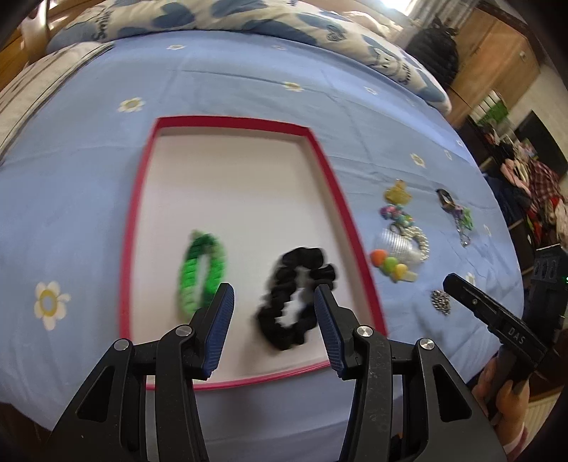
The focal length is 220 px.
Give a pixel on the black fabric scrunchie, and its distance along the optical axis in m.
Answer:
(294, 295), 0.192 m

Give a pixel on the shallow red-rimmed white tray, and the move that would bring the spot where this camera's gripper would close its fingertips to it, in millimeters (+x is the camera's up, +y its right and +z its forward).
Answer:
[321,153], offset (142, 62, 139)

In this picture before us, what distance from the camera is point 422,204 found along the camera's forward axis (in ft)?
1.12

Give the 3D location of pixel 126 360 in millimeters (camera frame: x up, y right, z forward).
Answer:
(-45, -53, 55)

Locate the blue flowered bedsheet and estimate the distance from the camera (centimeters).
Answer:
(230,75), 35.4 centimeters

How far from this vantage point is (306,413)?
14.2 cm

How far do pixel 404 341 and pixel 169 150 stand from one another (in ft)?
1.18

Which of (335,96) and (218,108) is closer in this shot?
(218,108)

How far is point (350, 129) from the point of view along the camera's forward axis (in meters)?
0.37

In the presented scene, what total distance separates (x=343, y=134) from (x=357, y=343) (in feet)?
1.21

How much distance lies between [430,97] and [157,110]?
1.25 metres

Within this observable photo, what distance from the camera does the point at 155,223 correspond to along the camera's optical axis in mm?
188

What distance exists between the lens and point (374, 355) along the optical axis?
0.06 m

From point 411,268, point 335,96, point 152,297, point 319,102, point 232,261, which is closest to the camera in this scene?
point 152,297

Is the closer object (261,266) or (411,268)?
(261,266)

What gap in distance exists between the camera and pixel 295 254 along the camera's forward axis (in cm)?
19.7

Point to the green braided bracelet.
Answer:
(202, 270)

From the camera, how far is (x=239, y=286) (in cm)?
18.5

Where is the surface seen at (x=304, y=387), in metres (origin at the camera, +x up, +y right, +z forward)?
(-0.130, 0.026, 0.154)

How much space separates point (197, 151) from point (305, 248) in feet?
0.57

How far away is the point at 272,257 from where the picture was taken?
8.20 inches
